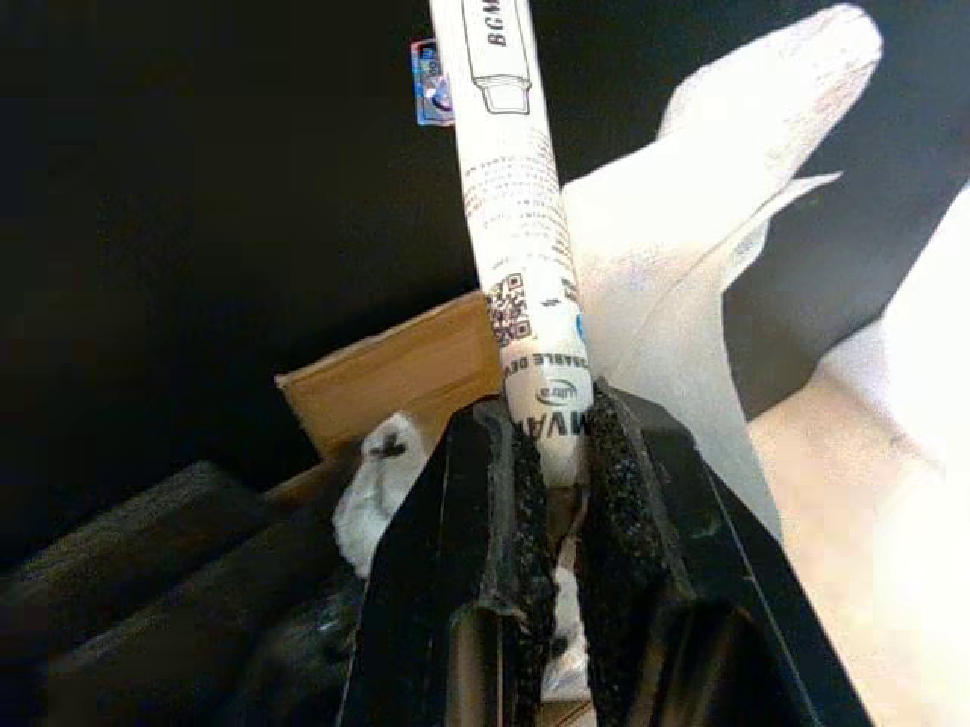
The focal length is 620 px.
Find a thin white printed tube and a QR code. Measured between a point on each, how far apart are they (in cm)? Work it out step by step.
Thin white printed tube: at (487, 41), depth ≈ 11.3 cm
QR code: at (506, 296), depth ≈ 9.6 cm
Gap across the image ≈ 4.9 cm
Depth gap = 11.3 − 9.6 = 1.7 cm
Distance = √(gap across the image² + depth gap²) = √(4.9² + 1.7²) = 5.2 cm
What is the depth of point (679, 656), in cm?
6.1
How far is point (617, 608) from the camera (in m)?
0.068
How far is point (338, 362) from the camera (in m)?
0.346
